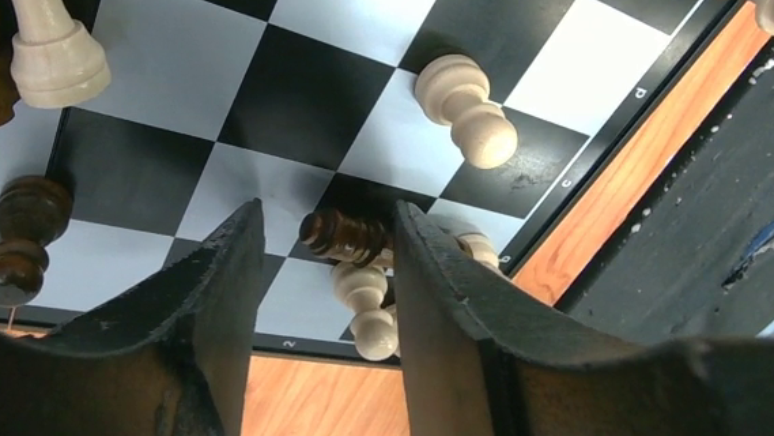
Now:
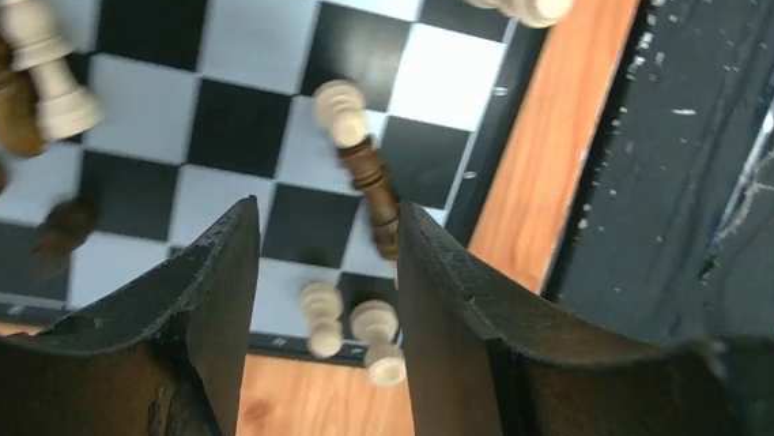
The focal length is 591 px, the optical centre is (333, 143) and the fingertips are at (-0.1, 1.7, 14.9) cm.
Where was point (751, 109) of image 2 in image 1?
out of view
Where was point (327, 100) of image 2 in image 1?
[439, 78]
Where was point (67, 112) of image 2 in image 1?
[53, 71]
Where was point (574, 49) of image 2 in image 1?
[719, 46]
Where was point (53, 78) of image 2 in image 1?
[38, 10]
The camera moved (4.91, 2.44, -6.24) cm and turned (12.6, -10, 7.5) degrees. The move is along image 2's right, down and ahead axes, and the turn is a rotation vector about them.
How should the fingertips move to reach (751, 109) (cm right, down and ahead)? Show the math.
In image 1: out of view, so can't triangulate
Estimated depth: about 23.4 cm
Right of the camera: about 16.8 cm
Down from the camera: about -1.3 cm
From the fingertips = (right, down, depth) - fingertips = (16.8, -1.3, 23.4) - (-0.1, 1.7, 14.9) = (16.9, -3.0, 8.5) cm
Between the fingers? no
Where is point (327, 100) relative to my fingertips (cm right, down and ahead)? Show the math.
In image 1: (439, 78)
Lens distortion: small
With the camera's turn undone = (439, 78) rotated by (-12.6, 10, -7.5) degrees = (548, 188)
Parallax in x = 548 - 327 = 221 px
Pixels from centre = 548 - 333 = 215 px
Depth = (focal length * move right - pixels from centre * move ahead) / parallax = (591 * 4.91 - 215 * (-6.24)) / 221 = (2901.81 - (-1341.6)) / 221 = 4243.41 / 221 = 19.2 cm
Right of the camera = (x - centre x) * depth / focal length = (327 - 333) * 19.2 / 591 = -0.2 cm
Down from the camera = (y - centre y) * depth / focal length = (100 - 143) * 19.2 / 591 = -1.4 cm
From the fingertips = (right, down, depth) - fingertips = (-0.2, -1.4, 19.2) - (-0.1, 1.7, 14.9) = (-0.1, -3.1, 4.3) cm
Between the fingers? no
